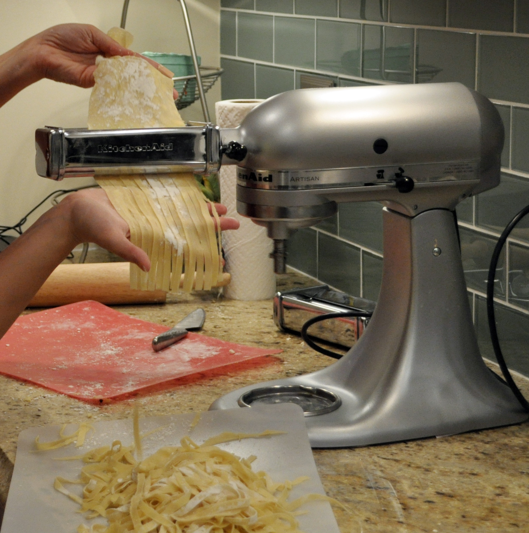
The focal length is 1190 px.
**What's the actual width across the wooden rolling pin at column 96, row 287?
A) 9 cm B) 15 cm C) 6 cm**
C

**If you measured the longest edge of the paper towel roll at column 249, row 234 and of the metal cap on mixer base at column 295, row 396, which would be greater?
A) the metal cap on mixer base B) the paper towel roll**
B

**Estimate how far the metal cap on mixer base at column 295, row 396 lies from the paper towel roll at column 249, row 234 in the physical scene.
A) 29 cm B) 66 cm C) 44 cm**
C

